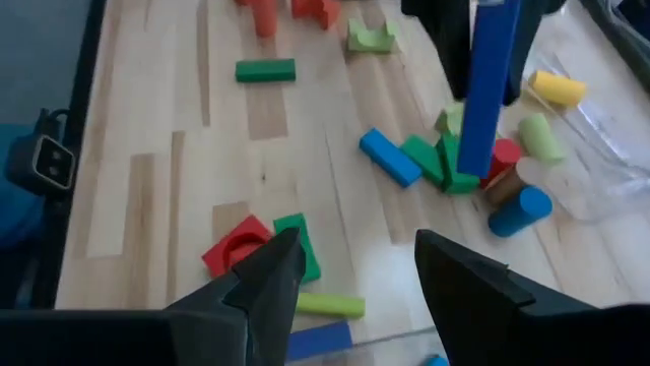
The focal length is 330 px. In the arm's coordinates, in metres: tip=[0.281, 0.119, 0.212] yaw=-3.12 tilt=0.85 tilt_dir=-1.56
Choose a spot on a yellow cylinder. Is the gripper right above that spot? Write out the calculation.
Yellow cylinder: pixel (563, 90)
Going straight down, the gripper lands at: (340, 313)
Gap right in the image: about 0.279 m
Gap up in the image: about 0.257 m
Image right, in the arm's axes = (cos(yaw), sin(yaw)) = (cos(-3.12), sin(-3.12)) = (-1.000, -0.022)
Image up, in the arm's axes = (-sin(yaw), cos(yaw)) = (0.022, -1.000)
Move = gap right * image right + gap up * image up = 0.279 * (-1.000, -0.022) + 0.257 * (0.022, -1.000) = (-0.273, -0.263) m
Goal = tip + move = (0.281, 0.119) + (-0.273, -0.263) = (0.008, -0.144) m
Distance to move = sqrt((-0.273)^2 + (-0.263)^2) = 0.379 m
Lined up (within 0.02 m)? 0.379 >= 0.02, so no
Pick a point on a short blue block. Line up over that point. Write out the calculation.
Short blue block: pixel (384, 153)
Going straight down, the gripper lands at: (340, 313)
Gap right in the image: about 0.051 m
Gap up in the image: about 0.168 m
Image right, in the arm's axes = (cos(yaw), sin(yaw)) = (cos(-3.12), sin(-3.12)) = (-1.000, -0.022)
Image up, in the arm's axes = (-sin(yaw), cos(yaw)) = (0.022, -1.000)
Move = gap right * image right + gap up * image up = 0.051 * (-1.000, -0.022) + 0.168 * (0.022, -1.000) = (-0.047, -0.169) m
Goal = tip + move = (0.281, 0.119) + (-0.047, -0.169) = (0.234, -0.050) m
Distance to move = sqrt((-0.047)^2 + (-0.169)^2) = 0.175 m
Lined up before moving (within 0.02 m)? 0.175 >= 0.02, so no
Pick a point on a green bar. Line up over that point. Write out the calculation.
Green bar: pixel (254, 70)
Going straight down, the gripper lands at: (340, 313)
Gap right in the image: about -0.104 m
Gap up in the image: about 0.281 m
Image right, in the arm's axes = (cos(yaw), sin(yaw)) = (cos(-3.12), sin(-3.12)) = (-1.000, -0.022)
Image up, in the arm's axes = (-sin(yaw), cos(yaw)) = (0.022, -1.000)
Move = gap right * image right + gap up * image up = -0.104 * (-1.000, -0.022) + 0.281 * (0.022, -1.000) = (0.110, -0.279) m
Goal = tip + move = (0.281, 0.119) + (0.110, -0.279) = (0.391, -0.160) m
Distance to move = sqrt(0.110^2 + (-0.279)^2) = 0.300 m
Lined up before moving (within 0.02 m)? 0.300 >= 0.02, so no
